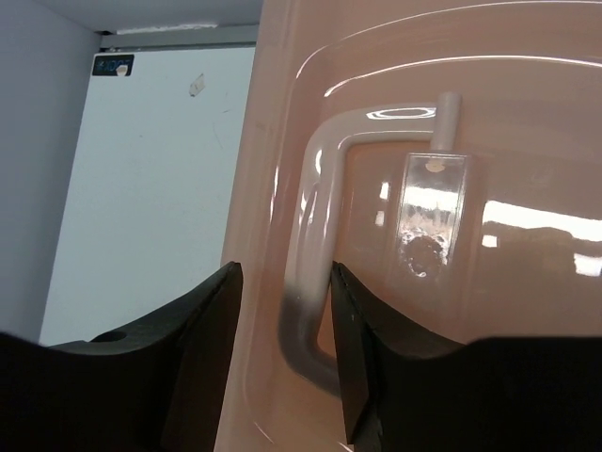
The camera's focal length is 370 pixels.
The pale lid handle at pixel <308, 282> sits 0.5 inches from the gripper's fingertips.
